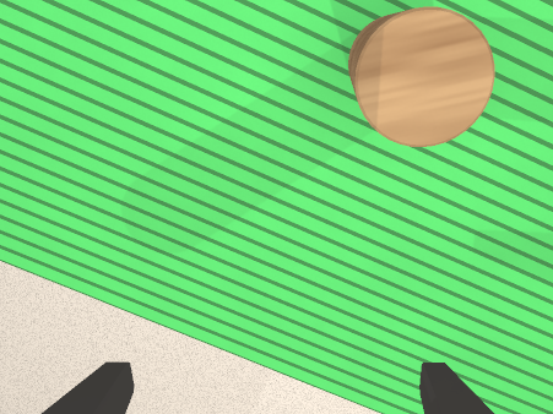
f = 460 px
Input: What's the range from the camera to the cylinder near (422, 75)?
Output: Approximately 0.129m
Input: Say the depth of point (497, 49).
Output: Approximately 0.186m
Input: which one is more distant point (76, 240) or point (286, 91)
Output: Point (76, 240)
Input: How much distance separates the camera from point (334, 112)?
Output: Approximately 0.203m
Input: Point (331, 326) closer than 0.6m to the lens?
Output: Yep
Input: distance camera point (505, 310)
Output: Approximately 0.229m
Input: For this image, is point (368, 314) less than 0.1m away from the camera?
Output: Nope
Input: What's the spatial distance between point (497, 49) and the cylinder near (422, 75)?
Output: Approximately 0.081m
